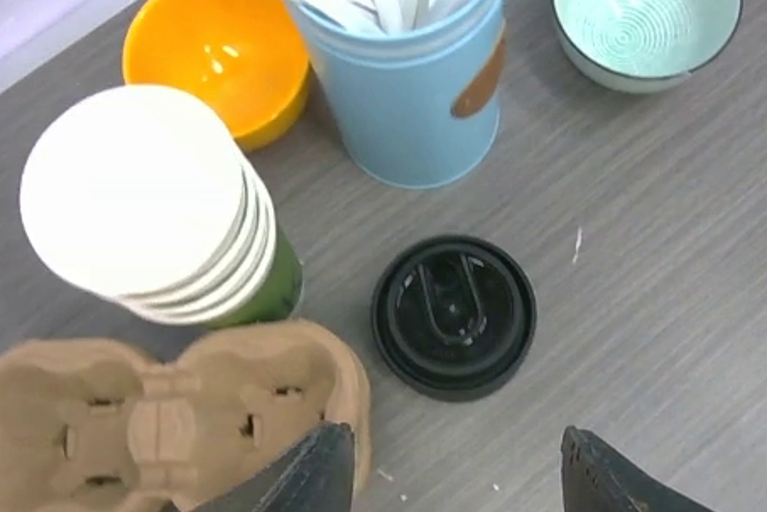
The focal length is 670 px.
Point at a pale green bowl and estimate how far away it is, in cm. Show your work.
Position in the image: (646, 2)
Opposite edges: (554, 19), (739, 19)
Span in pixels = 739 - 554 = 185 px
Actual span ≈ 10.7 cm
Distance = focal length * actual span / span in pixels = 670 * 10.7 / 185 = 38.8 cm
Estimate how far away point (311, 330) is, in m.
0.341
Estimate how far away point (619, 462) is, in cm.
11.3
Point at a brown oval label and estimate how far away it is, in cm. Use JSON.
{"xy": [489, 71], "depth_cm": 34.3}
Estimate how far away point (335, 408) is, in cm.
33.5
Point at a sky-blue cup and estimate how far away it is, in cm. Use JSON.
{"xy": [409, 114], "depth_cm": 34.0}
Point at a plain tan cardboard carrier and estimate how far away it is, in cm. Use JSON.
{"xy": [149, 426], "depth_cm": 34.4}
